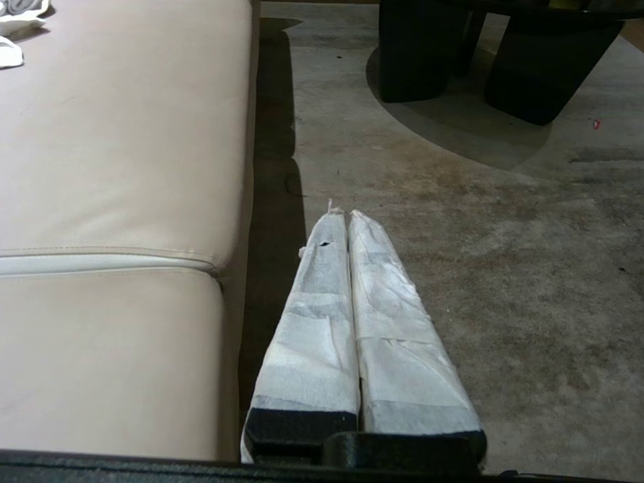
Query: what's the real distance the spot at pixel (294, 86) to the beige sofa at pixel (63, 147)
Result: Around 113 cm
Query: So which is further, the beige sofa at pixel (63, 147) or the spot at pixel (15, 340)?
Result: The beige sofa at pixel (63, 147)
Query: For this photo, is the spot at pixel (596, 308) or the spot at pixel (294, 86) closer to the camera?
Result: The spot at pixel (596, 308)
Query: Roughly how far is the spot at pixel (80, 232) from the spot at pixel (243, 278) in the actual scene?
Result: Around 18 cm
